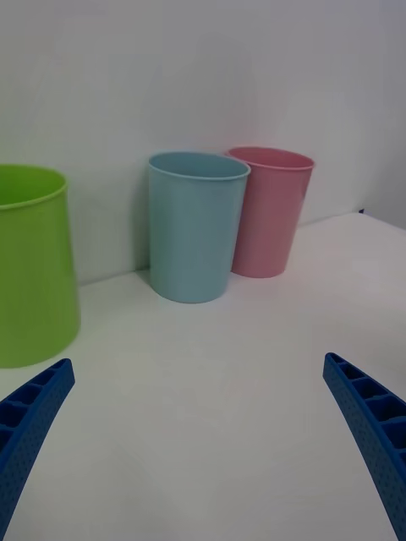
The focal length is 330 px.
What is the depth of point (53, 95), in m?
0.44
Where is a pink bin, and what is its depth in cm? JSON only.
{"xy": [269, 212], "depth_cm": 60.1}
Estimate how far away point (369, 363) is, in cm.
49.2
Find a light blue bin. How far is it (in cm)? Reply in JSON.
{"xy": [195, 228], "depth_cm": 51.2}
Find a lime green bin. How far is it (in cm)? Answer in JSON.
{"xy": [30, 263], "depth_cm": 37.8}
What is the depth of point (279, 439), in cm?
37.7
